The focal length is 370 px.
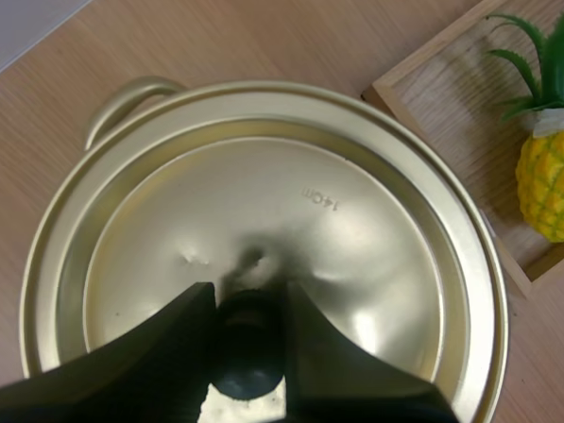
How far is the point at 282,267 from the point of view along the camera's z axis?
0.140m

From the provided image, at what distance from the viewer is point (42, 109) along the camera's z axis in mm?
233

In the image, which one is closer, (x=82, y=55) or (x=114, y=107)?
(x=114, y=107)

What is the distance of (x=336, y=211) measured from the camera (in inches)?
5.49

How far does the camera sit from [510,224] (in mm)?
231

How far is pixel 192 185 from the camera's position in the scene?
14.1 cm

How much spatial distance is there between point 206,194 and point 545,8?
243mm

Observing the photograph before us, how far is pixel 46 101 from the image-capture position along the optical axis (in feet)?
0.763

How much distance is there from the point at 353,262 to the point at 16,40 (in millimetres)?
243

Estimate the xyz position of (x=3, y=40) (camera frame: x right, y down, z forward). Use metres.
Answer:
(-0.169, -0.104, 0.225)

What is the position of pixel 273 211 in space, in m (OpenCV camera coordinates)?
(-0.003, 0.000, 0.140)

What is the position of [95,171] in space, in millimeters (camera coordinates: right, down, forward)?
(-68, -15, 136)

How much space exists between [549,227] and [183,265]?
190 millimetres

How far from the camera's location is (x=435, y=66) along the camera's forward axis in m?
0.225

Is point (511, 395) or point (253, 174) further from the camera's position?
point (511, 395)

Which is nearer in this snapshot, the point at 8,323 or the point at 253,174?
the point at 253,174

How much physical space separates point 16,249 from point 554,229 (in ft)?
1.052

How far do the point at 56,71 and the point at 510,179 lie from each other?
0.296 metres

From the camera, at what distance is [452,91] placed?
226 mm

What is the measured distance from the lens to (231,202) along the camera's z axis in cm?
14.1

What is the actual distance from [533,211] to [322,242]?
0.138m
